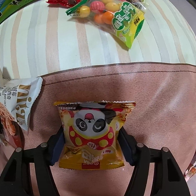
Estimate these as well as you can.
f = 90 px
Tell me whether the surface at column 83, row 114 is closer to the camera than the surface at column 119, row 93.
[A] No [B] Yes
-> B
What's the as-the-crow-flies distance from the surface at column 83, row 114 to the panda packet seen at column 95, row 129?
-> 1.7 cm
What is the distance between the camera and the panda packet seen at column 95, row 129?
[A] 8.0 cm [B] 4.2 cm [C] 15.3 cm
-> A
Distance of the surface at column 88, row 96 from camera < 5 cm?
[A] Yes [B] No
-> B
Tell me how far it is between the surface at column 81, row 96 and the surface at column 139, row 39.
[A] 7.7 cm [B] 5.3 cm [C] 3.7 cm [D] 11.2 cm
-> D
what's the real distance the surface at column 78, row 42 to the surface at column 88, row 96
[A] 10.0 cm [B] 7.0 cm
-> B
